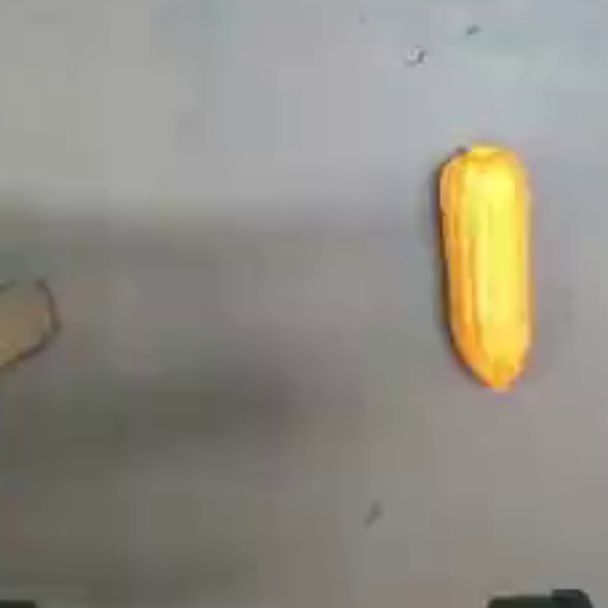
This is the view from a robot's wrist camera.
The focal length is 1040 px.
How long does the corn measure from end to end in cm? Return JSON.
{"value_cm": 12.7}
